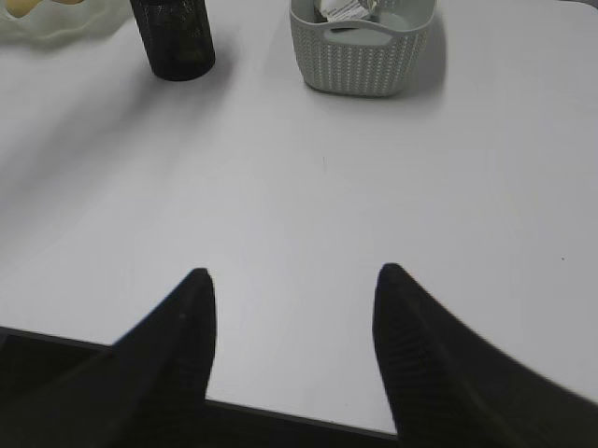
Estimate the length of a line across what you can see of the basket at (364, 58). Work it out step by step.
Real span ≈ 13.2 cm
Opposite edges: (294, 48), (423, 48)
Span in the image = 423 - 294 = 129 px
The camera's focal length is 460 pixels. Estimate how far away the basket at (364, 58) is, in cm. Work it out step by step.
Distance from the camera = focal length * real span / span in the image = 460 * 13.2 / 129 = 47.1 cm
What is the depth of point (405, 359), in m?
0.10
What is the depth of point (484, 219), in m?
0.41
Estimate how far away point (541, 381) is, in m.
0.07
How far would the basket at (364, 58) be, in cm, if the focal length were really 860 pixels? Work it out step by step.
Distance from the camera = focal length * real span / span in the image = 860 * 13.2 / 129 = 88.0 cm
